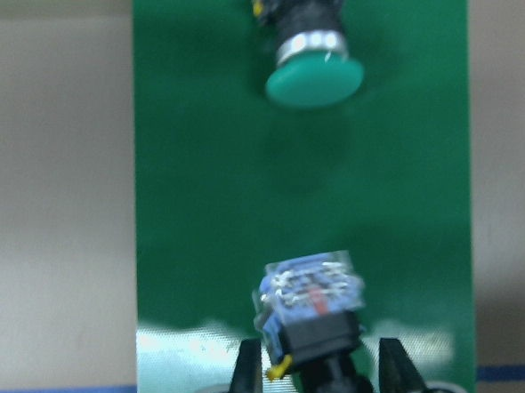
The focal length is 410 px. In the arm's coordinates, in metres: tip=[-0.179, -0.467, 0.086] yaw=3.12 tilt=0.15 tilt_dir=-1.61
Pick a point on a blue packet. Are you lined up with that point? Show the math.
Blue packet: pixel (310, 298)
Spot straight below the gripper: (319, 362)
Offset right in the picture: about -0.003 m
Offset up in the picture: about 0.026 m
Picture right, in the arm's axes = (cos(yaw), sin(yaw)) = (cos(3.12), sin(3.12)) = (-1.000, 0.022)
Picture up, in the arm's axes = (-sin(yaw), cos(yaw)) = (-0.022, -1.000)
Move = offset right * picture right + offset up * picture up = -0.003 * (-1.000, 0.022) + 0.026 * (-0.022, -1.000) = (0.002, -0.026) m
Goal = tip + move = (-0.179, -0.467) + (0.002, -0.026) = (-0.177, -0.493) m
Length of the move = sqrt(0.002^2 + (-0.026)^2) = 0.026 m
Lined up (within 0.02 m)? 0.026 >= 0.02, so no
